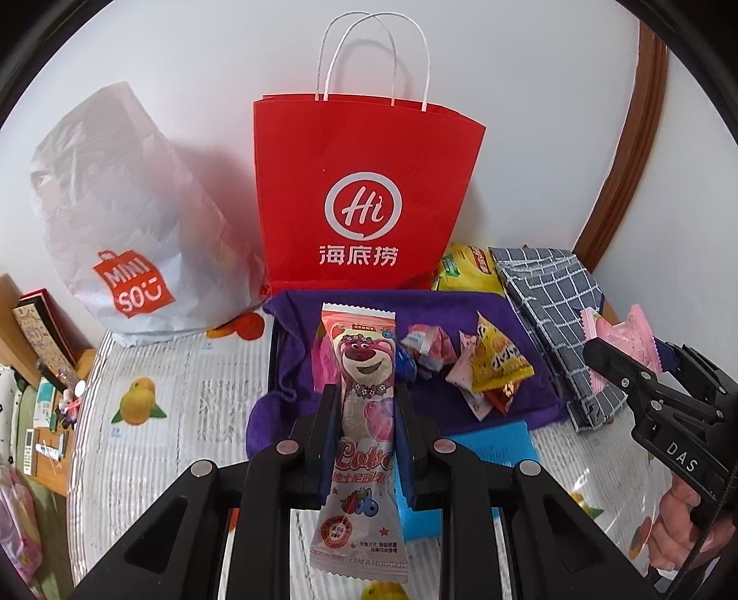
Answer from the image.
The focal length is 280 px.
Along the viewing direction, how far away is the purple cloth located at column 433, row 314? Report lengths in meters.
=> The purple cloth located at column 433, row 314 sits about 0.396m away.
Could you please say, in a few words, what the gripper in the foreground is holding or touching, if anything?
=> A long snack packet with a pink bear
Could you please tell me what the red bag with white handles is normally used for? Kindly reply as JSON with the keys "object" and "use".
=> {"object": "red paper bag with white handles", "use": "carrying purchases or takeaway items"}
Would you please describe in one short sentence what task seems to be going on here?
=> Two grippers seem to be picking up and moving packaged snacks around a purple-lined container.
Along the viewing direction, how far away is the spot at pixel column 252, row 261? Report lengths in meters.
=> I'd estimate 0.364m.
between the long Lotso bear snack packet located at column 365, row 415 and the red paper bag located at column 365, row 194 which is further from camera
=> Probably the red paper bag.
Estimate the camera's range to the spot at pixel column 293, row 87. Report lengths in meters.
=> I'd say 0.250m.
